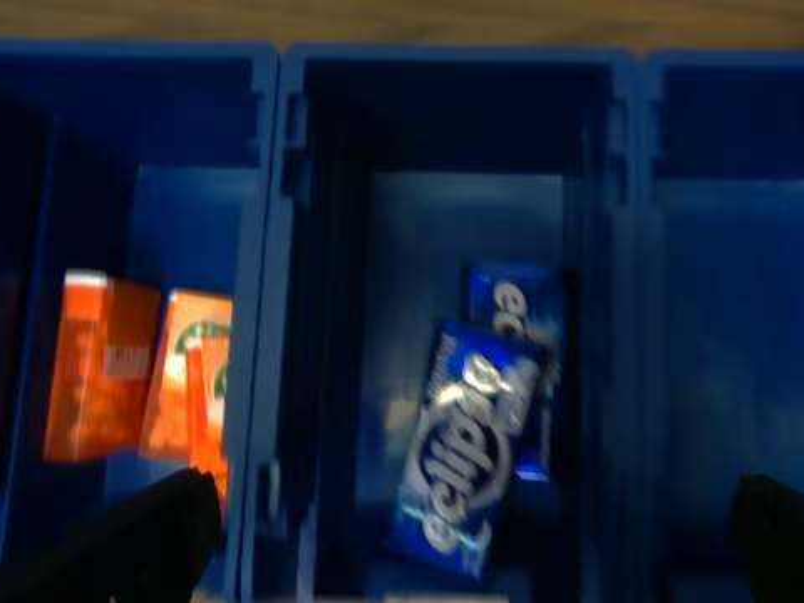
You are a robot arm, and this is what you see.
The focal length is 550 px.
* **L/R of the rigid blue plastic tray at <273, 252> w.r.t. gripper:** Left
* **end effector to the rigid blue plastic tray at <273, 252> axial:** 6.1cm
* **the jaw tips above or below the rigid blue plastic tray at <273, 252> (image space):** Below
